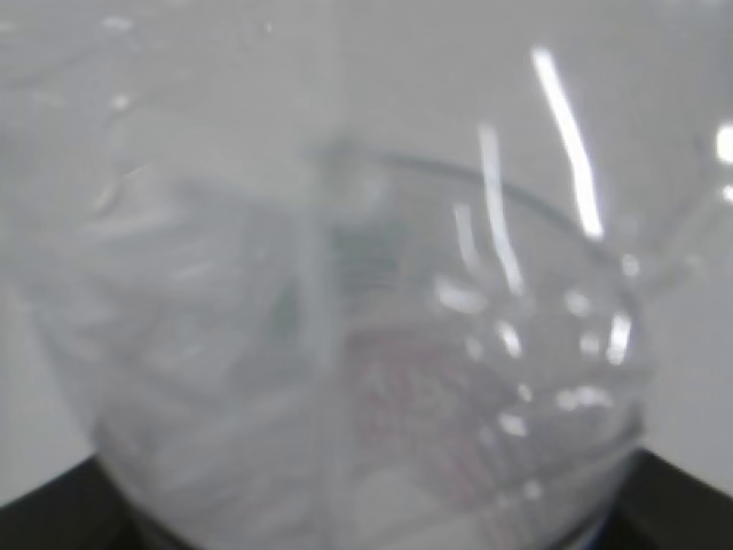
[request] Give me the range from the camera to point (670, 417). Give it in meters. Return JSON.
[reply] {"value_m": 0.300}
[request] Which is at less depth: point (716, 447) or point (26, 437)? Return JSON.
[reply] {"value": "point (716, 447)"}
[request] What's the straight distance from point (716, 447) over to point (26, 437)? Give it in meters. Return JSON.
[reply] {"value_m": 0.391}
